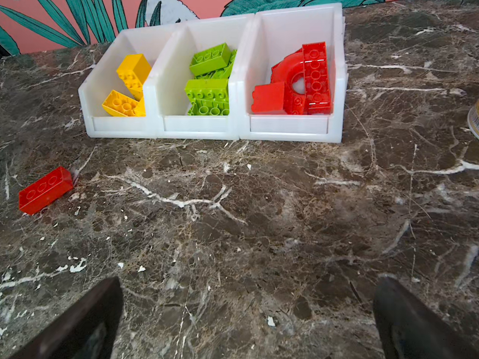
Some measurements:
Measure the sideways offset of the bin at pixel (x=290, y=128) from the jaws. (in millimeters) 51 mm to the right.
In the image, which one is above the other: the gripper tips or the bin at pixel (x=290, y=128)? The bin at pixel (x=290, y=128).
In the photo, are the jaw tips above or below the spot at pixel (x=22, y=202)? Below.
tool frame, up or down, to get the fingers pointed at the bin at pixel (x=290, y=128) Down.
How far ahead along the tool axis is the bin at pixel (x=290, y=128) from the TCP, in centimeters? 21.4 cm.
